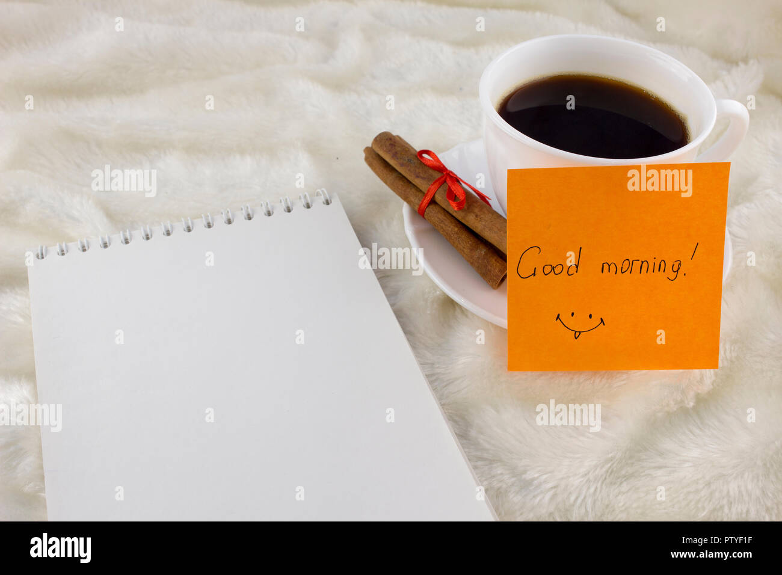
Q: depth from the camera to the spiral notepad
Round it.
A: 40 centimetres
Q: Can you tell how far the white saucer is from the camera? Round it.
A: 42 centimetres
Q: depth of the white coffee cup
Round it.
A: 42 centimetres
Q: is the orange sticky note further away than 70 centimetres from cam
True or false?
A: false
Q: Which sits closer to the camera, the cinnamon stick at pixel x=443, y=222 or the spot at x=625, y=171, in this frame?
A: the spot at x=625, y=171
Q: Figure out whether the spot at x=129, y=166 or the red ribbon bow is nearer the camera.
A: the red ribbon bow
